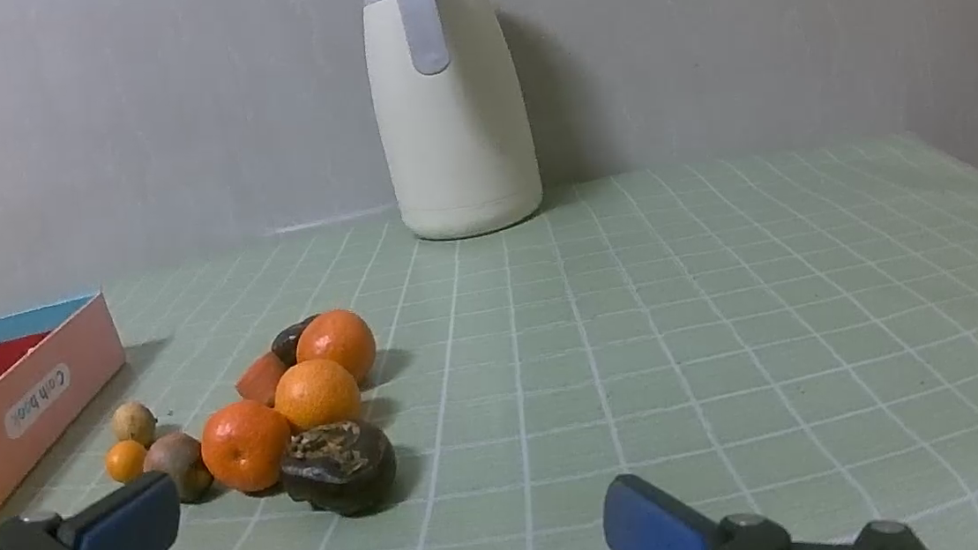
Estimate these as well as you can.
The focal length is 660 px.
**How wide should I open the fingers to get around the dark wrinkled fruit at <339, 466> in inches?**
1.7

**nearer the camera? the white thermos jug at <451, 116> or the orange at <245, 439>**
orange

